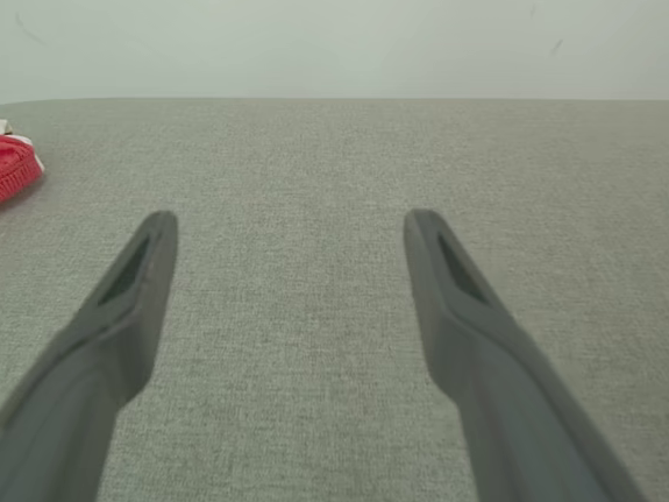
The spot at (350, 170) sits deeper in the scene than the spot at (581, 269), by 6.9 cm.
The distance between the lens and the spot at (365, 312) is 25.2 cm.
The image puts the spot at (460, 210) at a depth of 31.2 cm.
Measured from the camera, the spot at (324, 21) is 58.7 cm away.
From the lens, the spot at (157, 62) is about 60.7 cm away.
